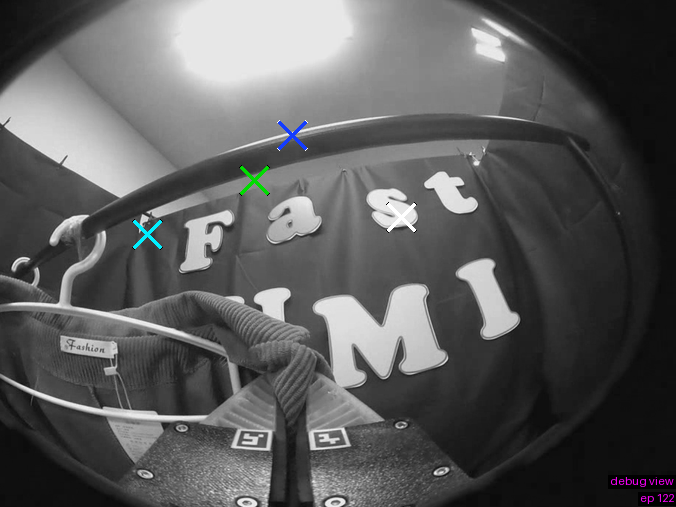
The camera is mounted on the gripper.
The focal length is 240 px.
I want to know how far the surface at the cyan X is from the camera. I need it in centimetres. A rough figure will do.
98 centimetres
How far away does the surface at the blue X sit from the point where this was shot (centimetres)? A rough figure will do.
10 centimetres
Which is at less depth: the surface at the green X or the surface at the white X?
The surface at the white X
